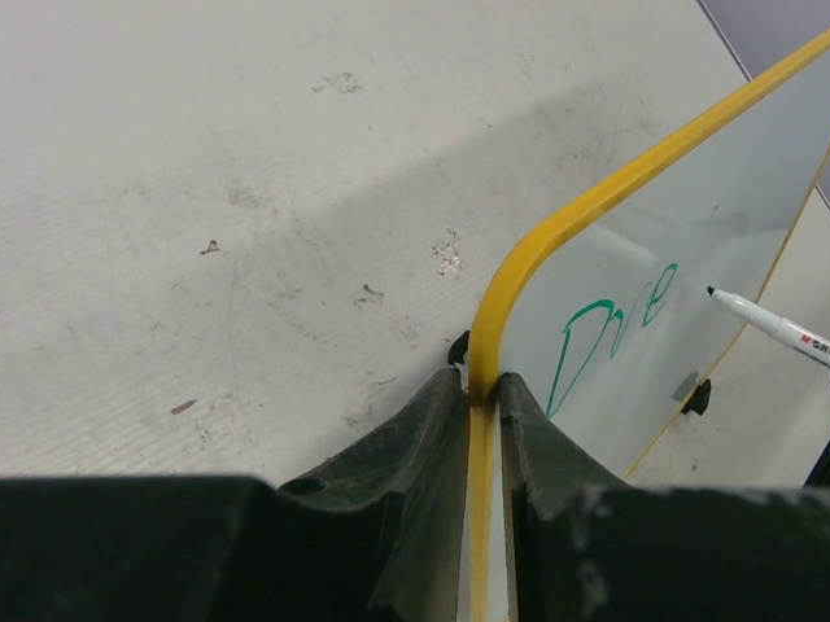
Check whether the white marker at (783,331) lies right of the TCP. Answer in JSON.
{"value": true}
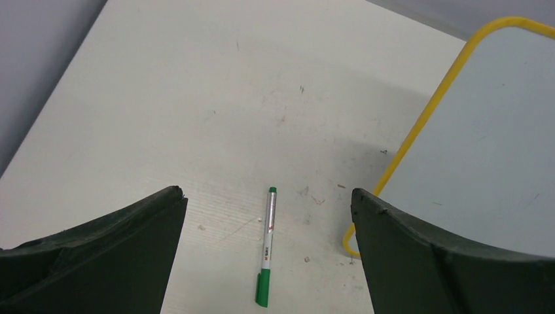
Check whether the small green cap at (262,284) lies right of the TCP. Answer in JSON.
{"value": false}
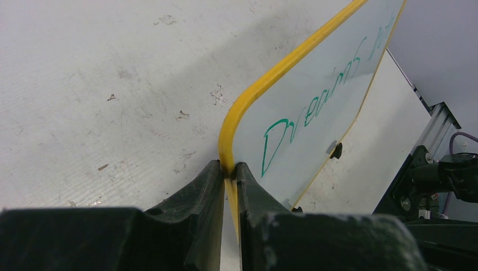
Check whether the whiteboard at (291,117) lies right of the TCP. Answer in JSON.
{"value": true}
